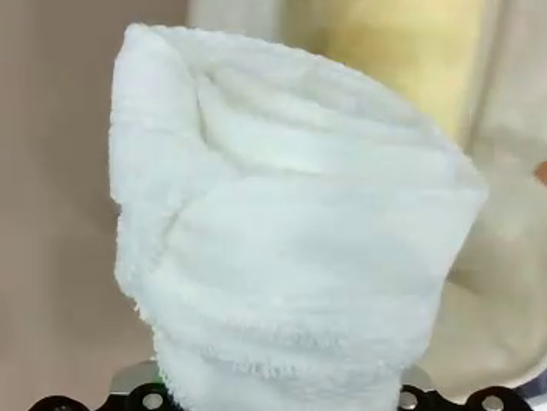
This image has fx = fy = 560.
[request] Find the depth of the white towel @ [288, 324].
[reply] Somewhere near 102 millimetres.
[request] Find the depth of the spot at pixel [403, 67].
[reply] Somewhere near 248 millimetres.
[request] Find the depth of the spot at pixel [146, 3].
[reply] Somewhere near 281 millimetres.
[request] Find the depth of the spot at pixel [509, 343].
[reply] Somewhere near 353 millimetres.
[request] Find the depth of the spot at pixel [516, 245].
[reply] Somewhere near 363 millimetres.
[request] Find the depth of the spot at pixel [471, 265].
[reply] Somewhere near 395 millimetres.
